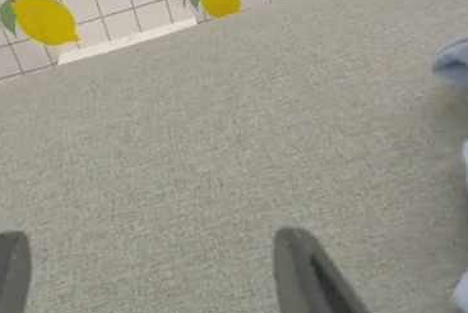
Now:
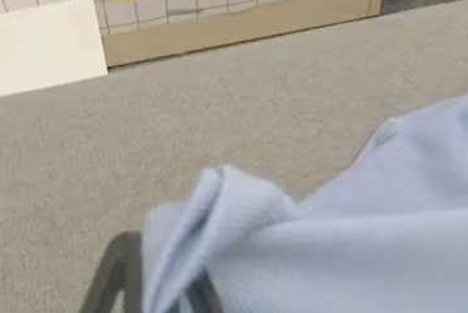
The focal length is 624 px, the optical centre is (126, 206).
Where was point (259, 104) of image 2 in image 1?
[379, 6]
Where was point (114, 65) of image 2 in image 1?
hidden
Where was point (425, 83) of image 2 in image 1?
out of view
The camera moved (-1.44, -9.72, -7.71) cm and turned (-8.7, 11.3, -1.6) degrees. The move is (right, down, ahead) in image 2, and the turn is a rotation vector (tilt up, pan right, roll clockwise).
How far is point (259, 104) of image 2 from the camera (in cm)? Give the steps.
Same point in image 1: (379, 6)
Lens distortion: small
With the camera's turn undone = (379, 6) rotated by (8.7, -11.3, 1.6) degrees = (262, -83)
Parallax in y = -83 − 104 = -187 px
Pixels from centre = -83 − 206 = -289 px
Depth = (focal length × move down − pixels from centre × move ahead) / parallax = (624 × (-9.72) − (-289) × (-7.71)) / (-187) = (-6065.28 − 2228.19) / (-187) = -8293.47 / (-187) = 44.4 cm
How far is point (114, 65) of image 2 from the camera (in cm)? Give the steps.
Same point in image 1: hidden, so can't triangulate
Depth ≈ 107.1 cm
